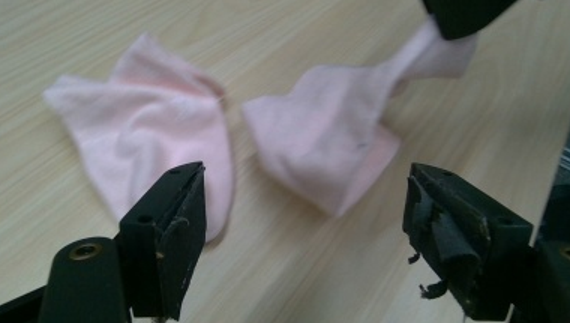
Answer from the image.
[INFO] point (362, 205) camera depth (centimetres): 16.9
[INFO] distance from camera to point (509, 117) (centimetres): 21.3
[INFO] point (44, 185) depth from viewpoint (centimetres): 16.3
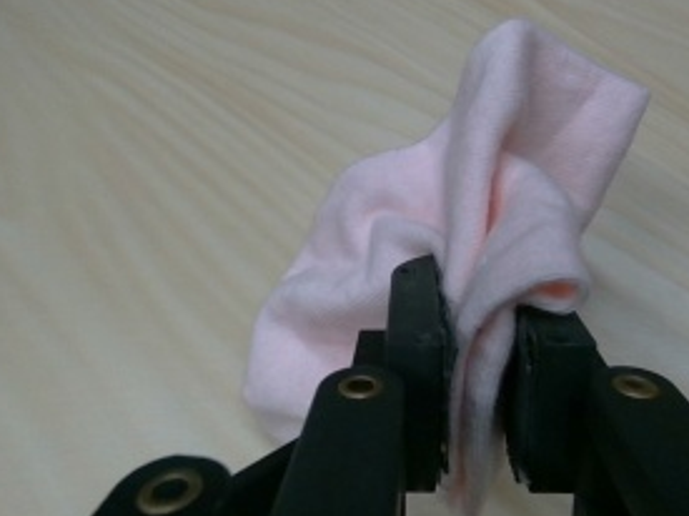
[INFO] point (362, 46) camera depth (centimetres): 21.8
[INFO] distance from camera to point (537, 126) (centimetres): 9.8
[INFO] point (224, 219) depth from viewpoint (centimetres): 19.8
